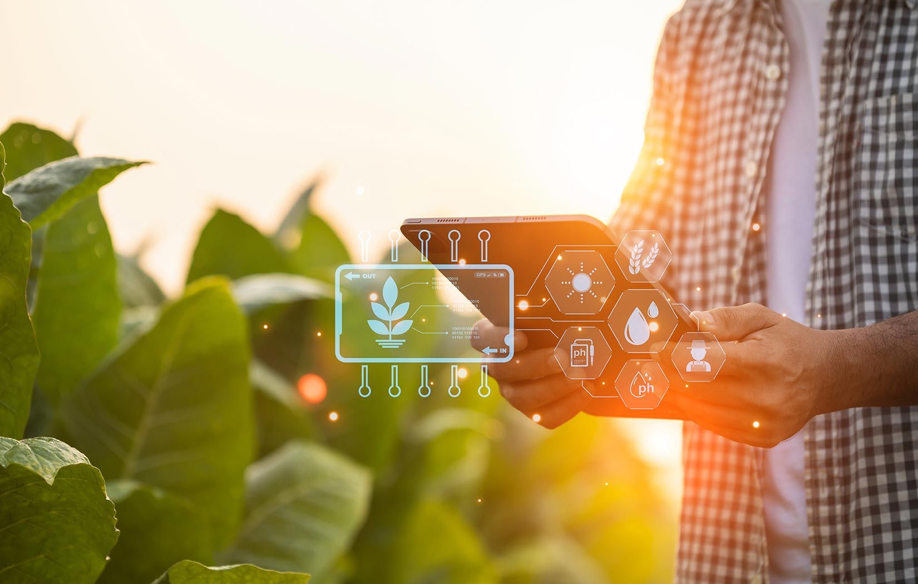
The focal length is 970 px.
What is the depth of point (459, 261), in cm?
77.6
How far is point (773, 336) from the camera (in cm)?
73.3
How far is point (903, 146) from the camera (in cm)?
84.8
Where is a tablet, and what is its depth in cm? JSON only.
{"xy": [583, 300], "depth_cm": 76.7}
